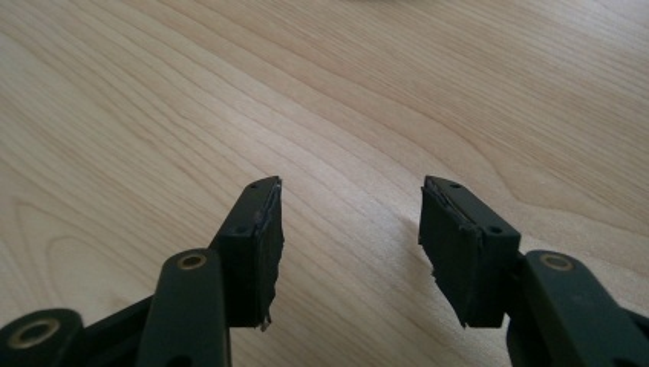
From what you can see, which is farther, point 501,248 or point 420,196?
point 420,196

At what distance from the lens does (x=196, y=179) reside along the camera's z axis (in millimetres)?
143

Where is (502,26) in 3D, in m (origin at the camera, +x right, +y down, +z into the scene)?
(0.082, -0.072, 0.152)

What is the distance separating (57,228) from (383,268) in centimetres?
13.9

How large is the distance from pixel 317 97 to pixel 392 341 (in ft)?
0.339

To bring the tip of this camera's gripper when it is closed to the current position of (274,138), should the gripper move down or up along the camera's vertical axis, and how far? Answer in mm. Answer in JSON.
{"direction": "up", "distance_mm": 26}

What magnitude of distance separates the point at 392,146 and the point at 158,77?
12.0cm

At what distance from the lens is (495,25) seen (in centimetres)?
15.3

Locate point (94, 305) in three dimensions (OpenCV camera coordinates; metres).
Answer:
(-0.090, 0.048, 0.129)

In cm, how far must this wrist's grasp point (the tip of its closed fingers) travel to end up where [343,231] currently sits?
2.0

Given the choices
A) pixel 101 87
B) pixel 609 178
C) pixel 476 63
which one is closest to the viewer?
pixel 609 178

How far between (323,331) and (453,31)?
142 millimetres

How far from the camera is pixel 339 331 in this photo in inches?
4.56

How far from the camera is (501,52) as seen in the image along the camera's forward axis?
14.7cm

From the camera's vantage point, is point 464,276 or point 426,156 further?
point 426,156

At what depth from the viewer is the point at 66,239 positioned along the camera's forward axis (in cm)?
14.0

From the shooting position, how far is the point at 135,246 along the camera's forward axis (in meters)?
0.135

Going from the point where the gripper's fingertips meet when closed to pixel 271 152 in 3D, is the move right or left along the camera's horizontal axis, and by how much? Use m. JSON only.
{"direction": "left", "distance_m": 0.031}

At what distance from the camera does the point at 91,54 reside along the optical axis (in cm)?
17.6

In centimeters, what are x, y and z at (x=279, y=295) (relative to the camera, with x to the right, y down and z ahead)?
(-1.6, 4.1, 12.2)

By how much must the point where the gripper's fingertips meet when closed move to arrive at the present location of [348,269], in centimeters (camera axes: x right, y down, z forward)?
(0.0, 2.5, 1.0)

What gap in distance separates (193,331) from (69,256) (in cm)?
12.1

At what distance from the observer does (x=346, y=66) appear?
6.07 inches

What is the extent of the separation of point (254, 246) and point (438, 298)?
0.250 feet

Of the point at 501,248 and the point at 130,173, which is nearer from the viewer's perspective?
the point at 501,248

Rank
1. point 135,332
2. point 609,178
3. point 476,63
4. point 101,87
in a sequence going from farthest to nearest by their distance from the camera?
1. point 101,87
2. point 476,63
3. point 609,178
4. point 135,332

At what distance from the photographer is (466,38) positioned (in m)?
0.152
